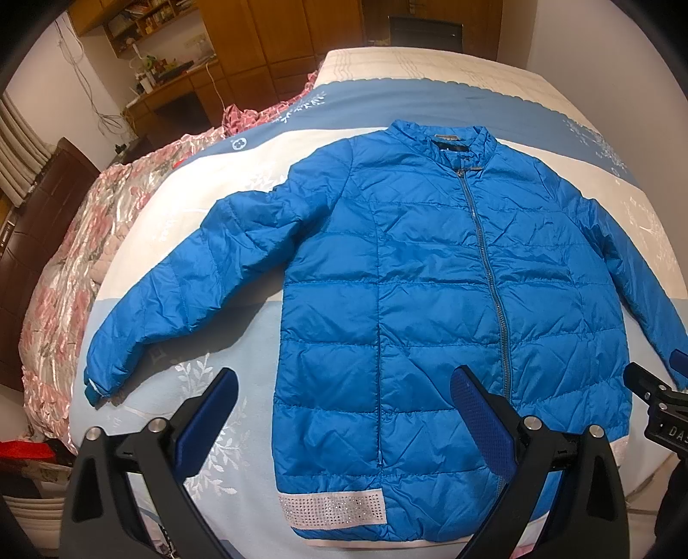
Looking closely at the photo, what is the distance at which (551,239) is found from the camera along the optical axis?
10.92 inches

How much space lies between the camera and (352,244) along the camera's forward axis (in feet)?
0.967

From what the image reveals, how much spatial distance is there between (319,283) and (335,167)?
0.183 metres

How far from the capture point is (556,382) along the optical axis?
194 mm

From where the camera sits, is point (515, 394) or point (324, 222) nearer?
point (515, 394)

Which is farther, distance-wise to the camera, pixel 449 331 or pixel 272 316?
pixel 272 316

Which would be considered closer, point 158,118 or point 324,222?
point 324,222

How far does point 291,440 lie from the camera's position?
0.679 feet

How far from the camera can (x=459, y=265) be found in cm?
26.9

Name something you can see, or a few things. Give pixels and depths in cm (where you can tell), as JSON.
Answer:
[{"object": "desk", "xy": [171, 90]}, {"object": "blue quilted puffer jacket", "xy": [430, 293], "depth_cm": 25.6}, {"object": "pink floral quilt", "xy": [77, 257]}]

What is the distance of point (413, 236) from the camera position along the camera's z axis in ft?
0.976

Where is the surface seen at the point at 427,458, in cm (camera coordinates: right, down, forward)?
(7.5, 15.0, 19.6)

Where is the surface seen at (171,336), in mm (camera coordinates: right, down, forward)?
(-210, 53, 269)

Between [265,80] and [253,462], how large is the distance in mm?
2292

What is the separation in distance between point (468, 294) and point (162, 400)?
1.268ft

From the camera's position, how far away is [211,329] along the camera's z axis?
0.972 feet

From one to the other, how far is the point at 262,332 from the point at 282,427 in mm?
112

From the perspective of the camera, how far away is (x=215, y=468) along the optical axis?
0.719 ft
